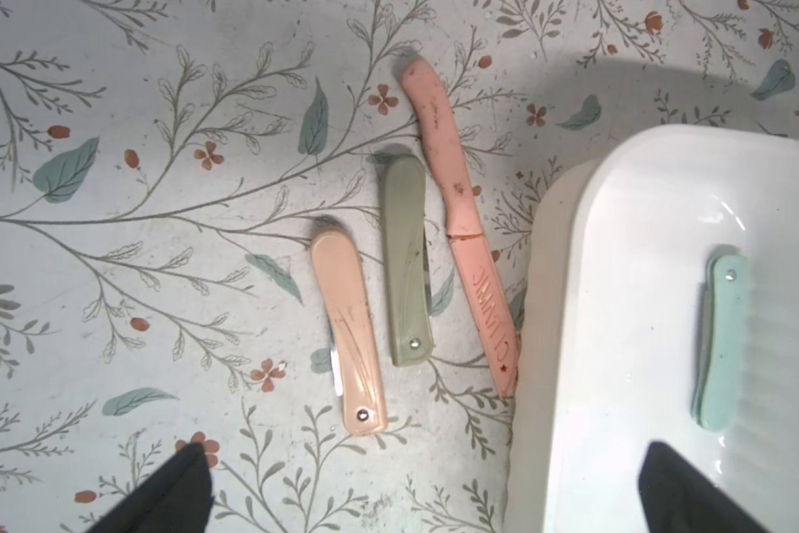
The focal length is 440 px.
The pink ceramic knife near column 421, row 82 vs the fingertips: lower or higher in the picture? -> higher
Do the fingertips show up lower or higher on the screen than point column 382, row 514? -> higher
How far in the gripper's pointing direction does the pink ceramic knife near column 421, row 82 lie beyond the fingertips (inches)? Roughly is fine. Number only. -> 6
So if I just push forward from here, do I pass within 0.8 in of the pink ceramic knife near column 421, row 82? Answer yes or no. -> no
